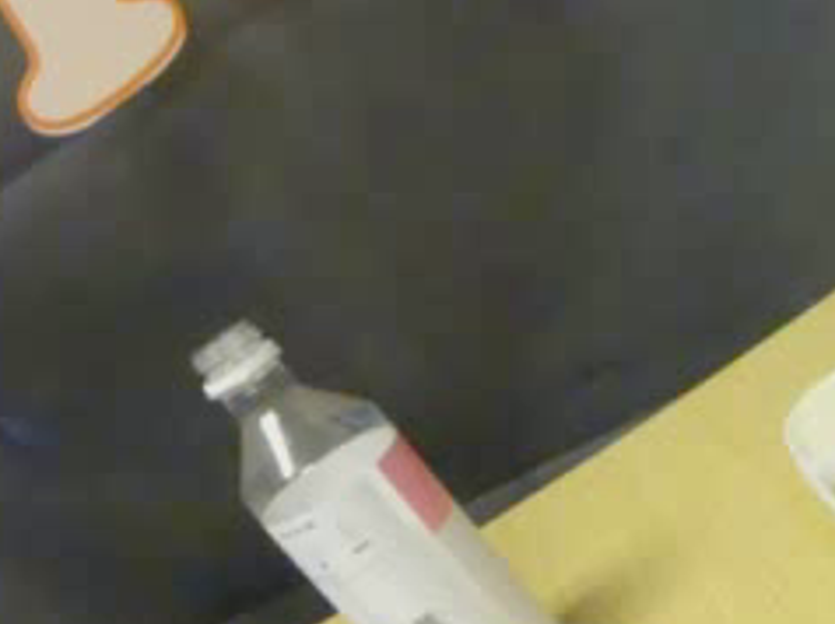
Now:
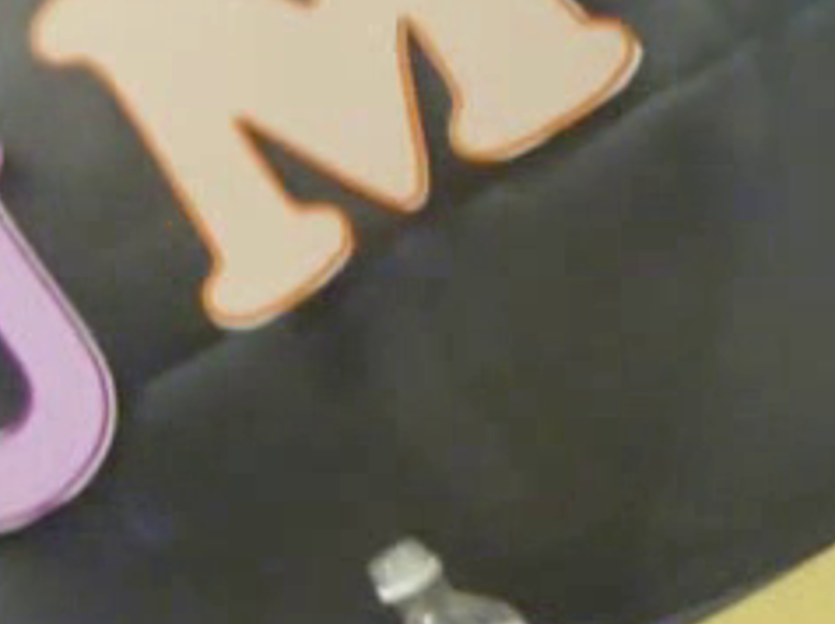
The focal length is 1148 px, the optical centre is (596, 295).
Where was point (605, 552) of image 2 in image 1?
[490, 366]
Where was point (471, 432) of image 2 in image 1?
[332, 242]
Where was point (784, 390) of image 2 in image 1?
[675, 187]
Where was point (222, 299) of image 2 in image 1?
[41, 103]
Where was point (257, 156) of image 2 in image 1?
out of view
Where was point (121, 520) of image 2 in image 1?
out of view
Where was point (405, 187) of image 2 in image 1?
out of view
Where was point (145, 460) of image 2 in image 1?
out of view
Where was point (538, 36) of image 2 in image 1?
out of view
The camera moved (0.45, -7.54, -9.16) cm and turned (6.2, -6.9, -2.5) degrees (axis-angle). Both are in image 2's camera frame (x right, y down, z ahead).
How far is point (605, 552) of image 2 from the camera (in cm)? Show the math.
Same point in image 1: (490, 366)
Lens distortion: too large to triangulate
Estimated depth: about 84.8 cm
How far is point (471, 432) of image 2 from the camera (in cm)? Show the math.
Same point in image 1: (332, 242)
Lens distortion: too large to triangulate
Estimated depth: about 84.0 cm
